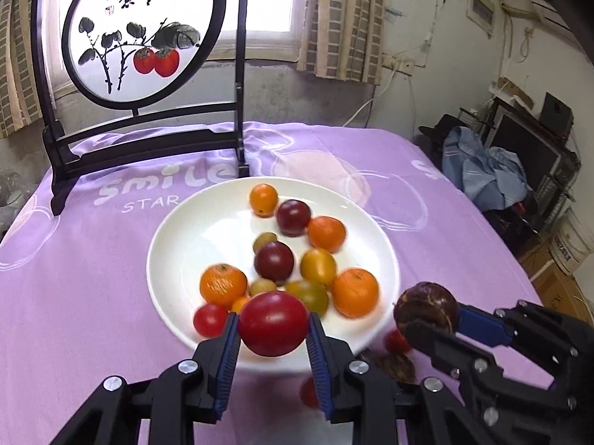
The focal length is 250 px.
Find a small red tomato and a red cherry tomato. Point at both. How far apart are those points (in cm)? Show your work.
Small red tomato: at (211, 316), depth ≈ 18.9 cm
Red cherry tomato: at (272, 325), depth ≈ 10.3 cm
Offset in the image plane ≈ 5.1 cm
Depth offset = 18.9 - 10.3 = 8.6 cm
Total distance = √(offset in the image plane² + depth offset²) = √(5.1² + 8.6²) = 10.0 cm
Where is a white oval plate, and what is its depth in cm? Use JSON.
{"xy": [213, 228], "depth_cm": 29.4}
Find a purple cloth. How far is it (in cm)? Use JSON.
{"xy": [66, 316], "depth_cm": 20.1}
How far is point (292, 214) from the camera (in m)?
0.28
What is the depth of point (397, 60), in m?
0.77
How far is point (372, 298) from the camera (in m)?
0.21
